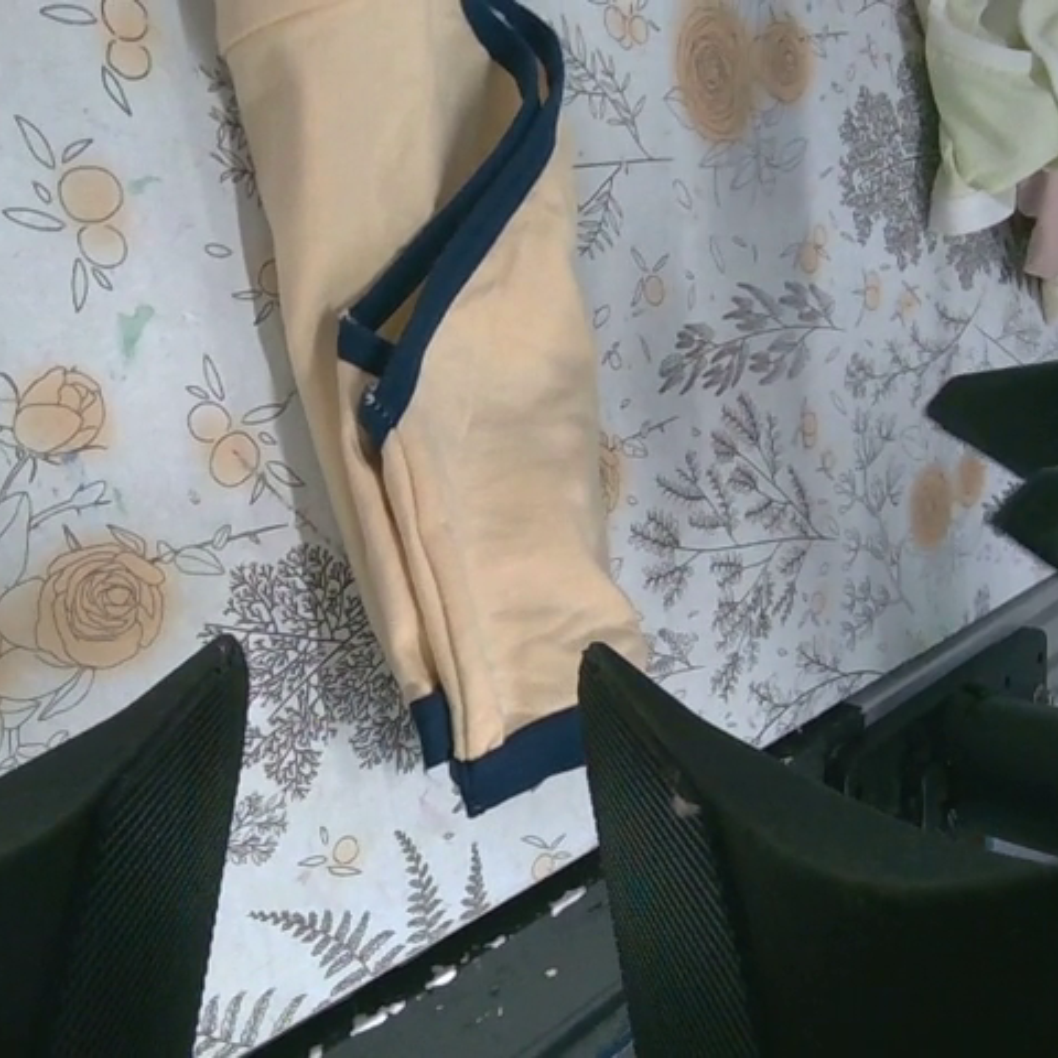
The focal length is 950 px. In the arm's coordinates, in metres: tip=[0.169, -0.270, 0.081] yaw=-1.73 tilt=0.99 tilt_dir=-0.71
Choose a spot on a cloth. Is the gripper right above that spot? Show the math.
Cloth: pixel (455, 406)
Going straight down, the gripper lands at: (204, 602)
Error right in the picture ≈ 0.050 m
Error up in the picture ≈ 0.043 m
Picture right, in the arm's axes = (cos(yaw), sin(yaw)) = (cos(-1.73), sin(-1.73)) = (-0.159, -0.987)
Picture up, in the arm's axes = (-sin(yaw), cos(yaw)) = (0.987, -0.159)
Move = error right × picture right + error up × picture up = 0.050 × (-0.159, -0.987) + 0.043 × (0.987, -0.159) = (0.034, -0.056) m
Goal = tip + move = (0.169, -0.270) + (0.034, -0.056) = (0.203, -0.326) m
Distance to move = √(0.034² + (-0.056)²) = 0.066 m
Lined up (within 0.02 m)? 0.066 ≥ 0.02, so no
